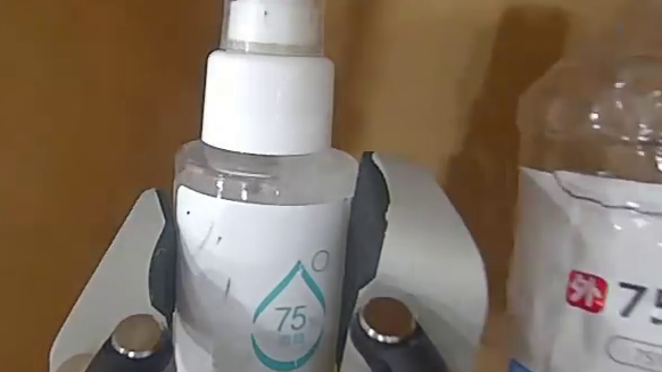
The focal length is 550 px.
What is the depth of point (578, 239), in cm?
9.9
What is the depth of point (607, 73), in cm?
10.1
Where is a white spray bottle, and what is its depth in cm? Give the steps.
Position in the image: (261, 192)
Edge pixels: (175, 215), (345, 232)
Apparent size = √((345 − 175)² + (232 − 215)²) = 171 px
Physical size ≈ 3.4 cm
Depth = focal length × physical size / apparent size = 550 × 3.4 / 171 = 10.9 cm
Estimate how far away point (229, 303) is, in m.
0.107
